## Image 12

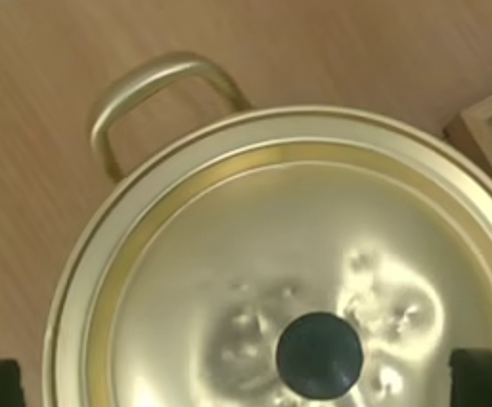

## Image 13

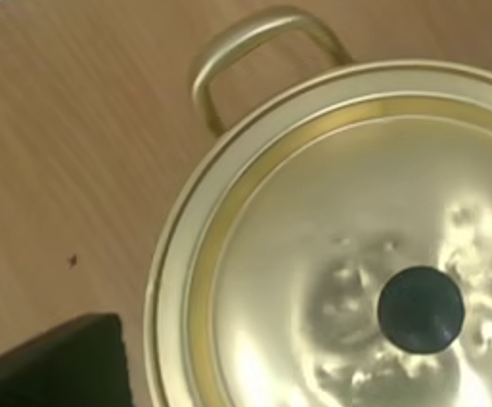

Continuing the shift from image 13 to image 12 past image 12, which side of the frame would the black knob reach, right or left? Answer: Left
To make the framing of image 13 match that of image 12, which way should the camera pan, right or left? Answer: Right
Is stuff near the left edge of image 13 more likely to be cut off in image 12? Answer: Yes
